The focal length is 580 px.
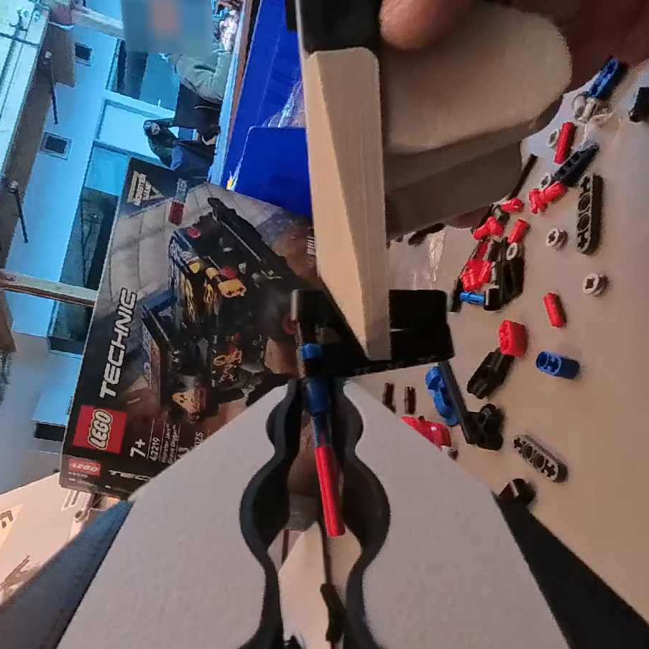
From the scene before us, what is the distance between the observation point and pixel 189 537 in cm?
8.1

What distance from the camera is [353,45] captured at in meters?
0.134

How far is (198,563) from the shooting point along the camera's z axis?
77mm

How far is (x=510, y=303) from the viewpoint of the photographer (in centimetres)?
26.4

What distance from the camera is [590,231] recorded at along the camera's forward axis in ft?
0.726

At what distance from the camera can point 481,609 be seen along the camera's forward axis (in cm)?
6.9

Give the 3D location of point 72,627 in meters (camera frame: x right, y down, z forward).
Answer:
(-0.032, 0.039, 0.066)

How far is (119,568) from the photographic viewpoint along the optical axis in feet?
0.248

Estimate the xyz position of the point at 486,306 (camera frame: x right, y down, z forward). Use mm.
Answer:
(73, -3, 271)

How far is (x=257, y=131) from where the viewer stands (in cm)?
50.2

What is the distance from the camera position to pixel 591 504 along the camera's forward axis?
0.601 feet
